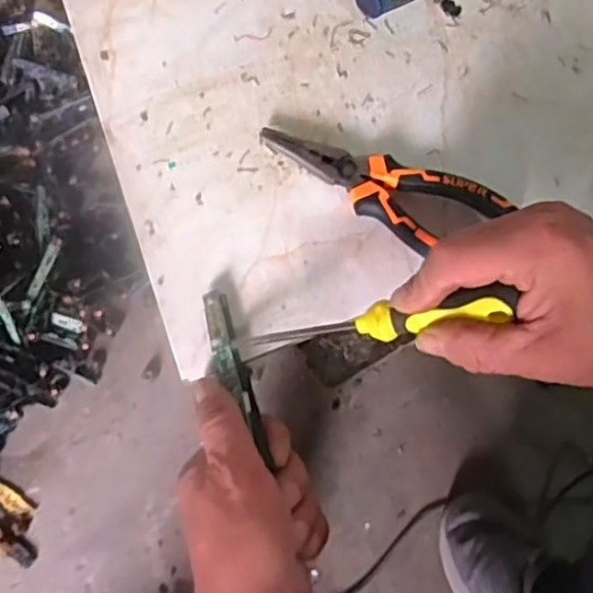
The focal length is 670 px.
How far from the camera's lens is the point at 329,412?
806mm

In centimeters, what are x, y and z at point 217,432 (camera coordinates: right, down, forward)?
(-3.8, 6.4, 33.6)

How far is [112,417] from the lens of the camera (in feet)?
2.69

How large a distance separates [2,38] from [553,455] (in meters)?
0.90

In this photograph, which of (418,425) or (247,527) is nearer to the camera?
(247,527)

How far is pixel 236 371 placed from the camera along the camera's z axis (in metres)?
0.36

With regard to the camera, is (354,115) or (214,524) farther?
(354,115)

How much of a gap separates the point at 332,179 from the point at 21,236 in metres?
0.57

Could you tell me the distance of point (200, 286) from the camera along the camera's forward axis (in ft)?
1.27

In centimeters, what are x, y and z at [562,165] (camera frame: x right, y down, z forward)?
(16.7, -8.3, 41.4)

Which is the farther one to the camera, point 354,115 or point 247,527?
point 354,115

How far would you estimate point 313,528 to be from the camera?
0.35 m

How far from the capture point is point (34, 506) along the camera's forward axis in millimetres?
780

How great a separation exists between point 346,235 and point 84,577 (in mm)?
551

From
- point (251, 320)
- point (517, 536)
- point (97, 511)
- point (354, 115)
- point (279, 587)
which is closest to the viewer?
point (279, 587)

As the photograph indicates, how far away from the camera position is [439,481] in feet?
2.59

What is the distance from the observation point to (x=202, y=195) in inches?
15.93

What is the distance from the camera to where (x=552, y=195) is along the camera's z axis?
40.9cm

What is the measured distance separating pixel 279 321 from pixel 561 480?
516mm

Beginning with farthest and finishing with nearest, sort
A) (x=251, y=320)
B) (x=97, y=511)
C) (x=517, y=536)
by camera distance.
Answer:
(x=97, y=511), (x=517, y=536), (x=251, y=320)

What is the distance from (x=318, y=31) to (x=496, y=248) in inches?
9.45

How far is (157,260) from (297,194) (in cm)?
9.2

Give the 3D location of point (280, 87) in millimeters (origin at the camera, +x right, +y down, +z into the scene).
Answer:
(-11, -138, 429)
